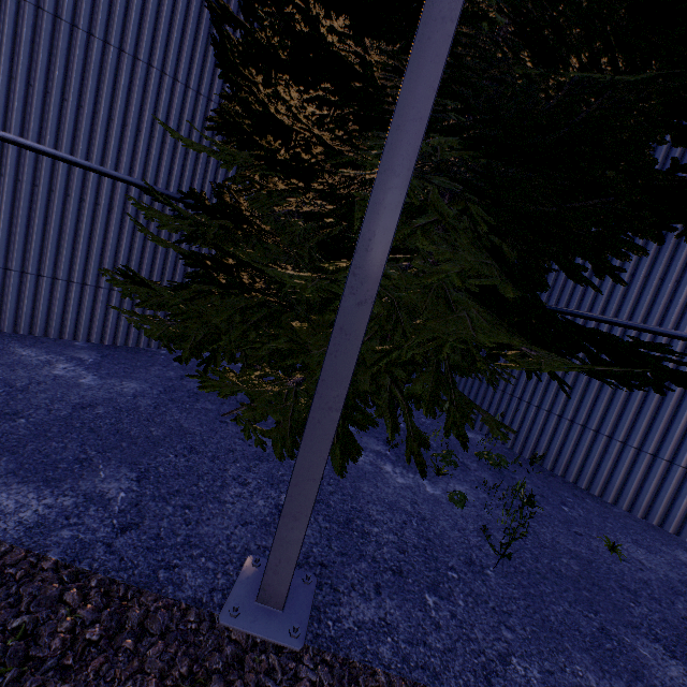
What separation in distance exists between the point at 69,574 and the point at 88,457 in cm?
134

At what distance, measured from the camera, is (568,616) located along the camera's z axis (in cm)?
289

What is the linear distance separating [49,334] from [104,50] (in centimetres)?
437

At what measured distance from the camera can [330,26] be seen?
3199 mm

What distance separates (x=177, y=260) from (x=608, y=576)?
24.9ft

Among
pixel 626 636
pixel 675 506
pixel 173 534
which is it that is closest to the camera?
pixel 173 534

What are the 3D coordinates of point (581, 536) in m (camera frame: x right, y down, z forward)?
(2.93, 2.37, 4.23)

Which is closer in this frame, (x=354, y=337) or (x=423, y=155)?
(x=354, y=337)

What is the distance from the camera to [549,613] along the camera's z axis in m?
2.86

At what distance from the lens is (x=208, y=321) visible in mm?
5406

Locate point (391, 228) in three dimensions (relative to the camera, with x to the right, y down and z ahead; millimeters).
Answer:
(247, -596, 1775)

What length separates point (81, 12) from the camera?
4.79 meters

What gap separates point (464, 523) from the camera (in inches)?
149

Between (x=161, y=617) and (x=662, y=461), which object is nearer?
(x=161, y=617)

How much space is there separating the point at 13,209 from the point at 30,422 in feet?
11.9

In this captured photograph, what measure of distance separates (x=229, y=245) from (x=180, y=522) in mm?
3665

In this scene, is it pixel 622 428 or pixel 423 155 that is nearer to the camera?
pixel 423 155

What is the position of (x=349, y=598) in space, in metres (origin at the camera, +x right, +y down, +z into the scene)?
(0.04, 1.83, 2.47)

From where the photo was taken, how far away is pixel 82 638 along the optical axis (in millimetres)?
1702

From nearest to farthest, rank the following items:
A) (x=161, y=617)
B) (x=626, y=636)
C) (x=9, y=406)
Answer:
1. (x=161, y=617)
2. (x=626, y=636)
3. (x=9, y=406)

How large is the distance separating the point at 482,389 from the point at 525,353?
4252 millimetres

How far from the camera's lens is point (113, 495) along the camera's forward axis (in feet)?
9.12

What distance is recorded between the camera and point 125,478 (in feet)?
9.86
